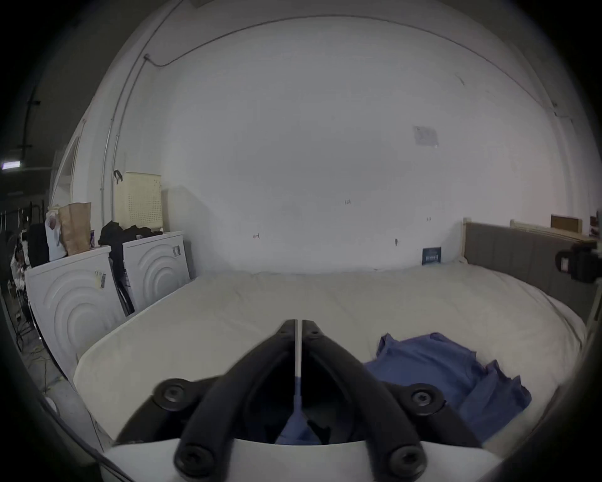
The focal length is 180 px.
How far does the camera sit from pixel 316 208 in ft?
3.779

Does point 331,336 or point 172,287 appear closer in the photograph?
point 331,336

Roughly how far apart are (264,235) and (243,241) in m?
0.175

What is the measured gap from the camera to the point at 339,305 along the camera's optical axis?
695mm

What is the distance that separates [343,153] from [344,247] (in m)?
0.627

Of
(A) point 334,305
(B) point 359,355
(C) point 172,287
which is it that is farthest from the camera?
(C) point 172,287

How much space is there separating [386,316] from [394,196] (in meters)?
0.829

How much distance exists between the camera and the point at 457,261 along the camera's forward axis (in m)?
1.000

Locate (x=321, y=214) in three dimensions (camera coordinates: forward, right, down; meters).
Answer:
(1.154, 0.133, -0.178)

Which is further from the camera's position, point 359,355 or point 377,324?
point 377,324

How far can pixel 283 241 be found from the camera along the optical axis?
3.975 feet

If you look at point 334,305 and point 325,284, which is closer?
point 334,305

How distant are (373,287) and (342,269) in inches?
14.73

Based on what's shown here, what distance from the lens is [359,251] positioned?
115.8cm

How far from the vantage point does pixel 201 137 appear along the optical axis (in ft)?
3.844

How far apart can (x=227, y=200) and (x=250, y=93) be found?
0.903 m

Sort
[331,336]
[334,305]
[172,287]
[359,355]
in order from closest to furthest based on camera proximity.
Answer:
[359,355] → [331,336] → [334,305] → [172,287]

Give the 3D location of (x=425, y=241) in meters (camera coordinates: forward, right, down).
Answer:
(1.088, 0.892, -0.001)

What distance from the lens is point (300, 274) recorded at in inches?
43.63

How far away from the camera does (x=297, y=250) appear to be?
120.9 centimetres

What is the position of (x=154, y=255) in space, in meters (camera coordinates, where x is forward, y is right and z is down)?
(0.886, -0.930, 0.087)

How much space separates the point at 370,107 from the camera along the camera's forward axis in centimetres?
98.6

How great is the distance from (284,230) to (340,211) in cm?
39.9
